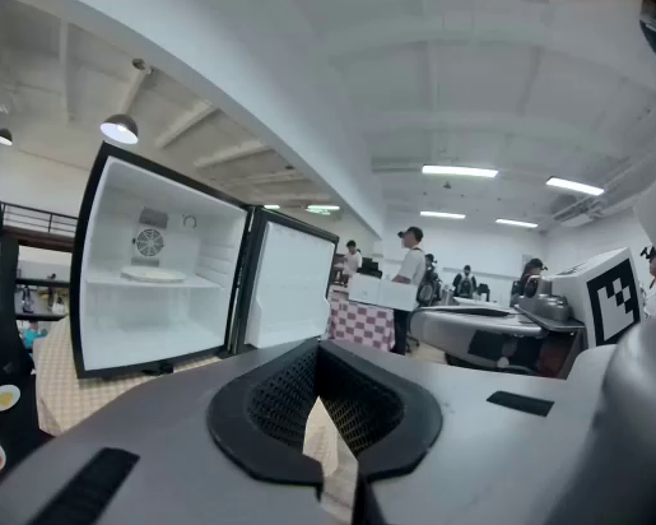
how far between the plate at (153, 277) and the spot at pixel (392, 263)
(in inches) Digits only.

226.9

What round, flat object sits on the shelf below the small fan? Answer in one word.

Plate

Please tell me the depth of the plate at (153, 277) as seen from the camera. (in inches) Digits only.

14.0

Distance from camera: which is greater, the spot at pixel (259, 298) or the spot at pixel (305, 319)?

spot at pixel (305, 319)

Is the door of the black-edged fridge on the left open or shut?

The fridge door is wide open.

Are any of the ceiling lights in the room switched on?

Yes, several are lit.

